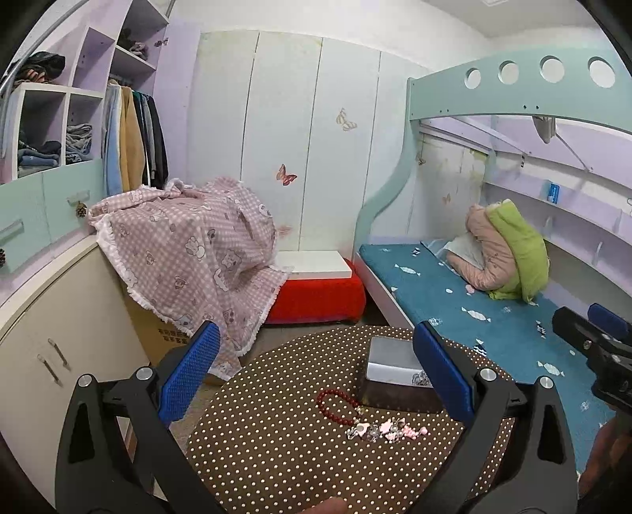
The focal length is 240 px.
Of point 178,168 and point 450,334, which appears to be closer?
point 450,334

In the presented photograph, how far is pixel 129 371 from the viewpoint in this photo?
73.8 cm

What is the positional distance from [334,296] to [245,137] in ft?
3.523

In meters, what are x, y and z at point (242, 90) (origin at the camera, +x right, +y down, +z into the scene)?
(-0.433, -0.962, 1.135)

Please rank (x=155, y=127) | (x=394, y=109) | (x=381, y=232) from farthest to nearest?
(x=381, y=232) → (x=394, y=109) → (x=155, y=127)

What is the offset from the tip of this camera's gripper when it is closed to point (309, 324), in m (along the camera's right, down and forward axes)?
(-0.040, 0.408, 1.363)

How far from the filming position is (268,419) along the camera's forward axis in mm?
274

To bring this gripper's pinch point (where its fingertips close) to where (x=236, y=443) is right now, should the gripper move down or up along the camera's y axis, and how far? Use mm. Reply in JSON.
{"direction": "down", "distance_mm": 206}

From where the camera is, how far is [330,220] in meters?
1.582

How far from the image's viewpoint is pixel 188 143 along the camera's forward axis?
1.188 m

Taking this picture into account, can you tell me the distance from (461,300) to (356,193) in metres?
0.925

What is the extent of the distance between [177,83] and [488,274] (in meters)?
2.087

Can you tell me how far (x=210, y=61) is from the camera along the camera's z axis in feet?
3.275

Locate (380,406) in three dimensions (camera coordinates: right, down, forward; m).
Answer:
(0.094, 0.223, 0.297)

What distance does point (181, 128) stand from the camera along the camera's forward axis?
1.100 metres

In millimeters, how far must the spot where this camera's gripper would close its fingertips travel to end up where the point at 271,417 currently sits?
248

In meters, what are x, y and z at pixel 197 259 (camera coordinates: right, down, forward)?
(-0.385, 0.017, 0.719)

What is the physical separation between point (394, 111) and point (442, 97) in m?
0.410

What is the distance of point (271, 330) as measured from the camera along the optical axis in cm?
140.8

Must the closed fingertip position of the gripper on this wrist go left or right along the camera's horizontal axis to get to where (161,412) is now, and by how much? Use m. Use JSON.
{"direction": "left", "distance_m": 0.049}

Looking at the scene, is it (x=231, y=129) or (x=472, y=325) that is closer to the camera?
(x=472, y=325)

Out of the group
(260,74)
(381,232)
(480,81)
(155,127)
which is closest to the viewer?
(480,81)

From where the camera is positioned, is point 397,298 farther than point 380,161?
No

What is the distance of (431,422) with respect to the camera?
0.873ft

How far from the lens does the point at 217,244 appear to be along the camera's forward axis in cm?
80.4

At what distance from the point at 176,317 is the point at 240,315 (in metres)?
0.268

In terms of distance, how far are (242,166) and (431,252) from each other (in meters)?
1.417
